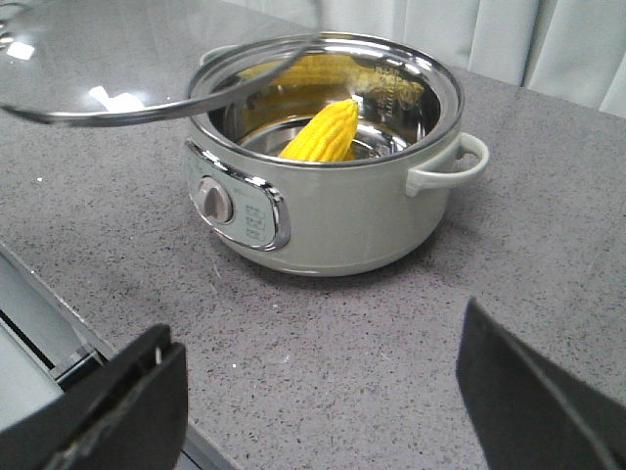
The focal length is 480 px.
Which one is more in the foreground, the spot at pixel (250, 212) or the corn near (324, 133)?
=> spot at pixel (250, 212)
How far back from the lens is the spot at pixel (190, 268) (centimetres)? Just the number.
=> 44.5
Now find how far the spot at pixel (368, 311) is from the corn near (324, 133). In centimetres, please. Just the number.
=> 16.4
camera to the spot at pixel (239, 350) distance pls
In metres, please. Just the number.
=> 0.381
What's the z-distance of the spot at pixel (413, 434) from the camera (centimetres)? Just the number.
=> 33.2
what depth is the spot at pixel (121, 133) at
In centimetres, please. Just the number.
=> 61.6
